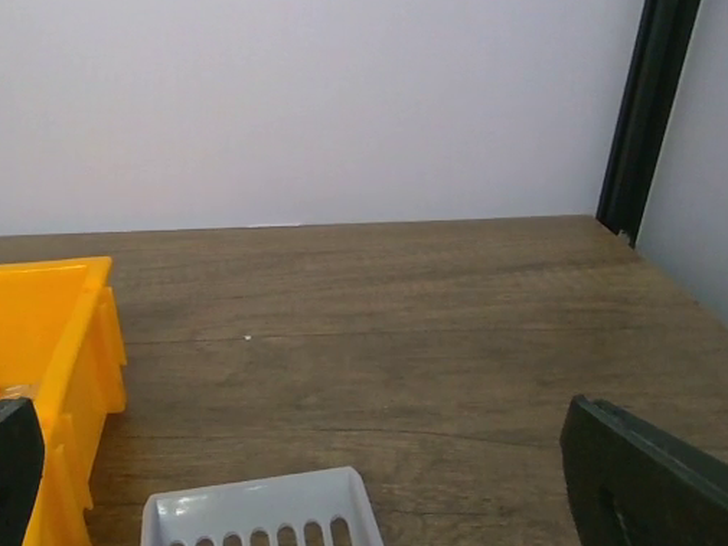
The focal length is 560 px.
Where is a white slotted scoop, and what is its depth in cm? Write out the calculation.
Position in the image: (261, 526)
Opposite edges: (143, 522), (375, 522)
Size in the image = 375 - 143 = 232 px
Physical size ≈ 8.8 cm
Distance from the camera = focal length · physical size / size in the image = 560 · 8.8 / 232 = 21.2 cm
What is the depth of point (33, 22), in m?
0.466
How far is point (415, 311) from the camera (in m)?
0.381
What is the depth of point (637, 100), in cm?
48.3
